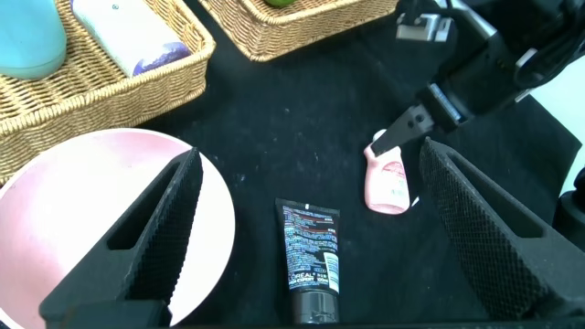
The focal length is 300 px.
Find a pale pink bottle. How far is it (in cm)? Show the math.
Pixel: (387, 186)
Opposite edges: (365, 179), (405, 179)
Span in pixels = 405 - 365 = 40 px
True span ~ 4.9 cm
Depth = focal length * true span / span in pixels = 300 * 4.9 / 40 = 36.8 cm
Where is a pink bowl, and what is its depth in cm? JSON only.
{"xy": [66, 196], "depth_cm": 22.4}
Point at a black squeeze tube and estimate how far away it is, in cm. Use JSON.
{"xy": [307, 220], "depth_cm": 30.8}
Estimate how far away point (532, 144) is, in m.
0.55
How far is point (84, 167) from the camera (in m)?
0.22
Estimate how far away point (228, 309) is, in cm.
25.4
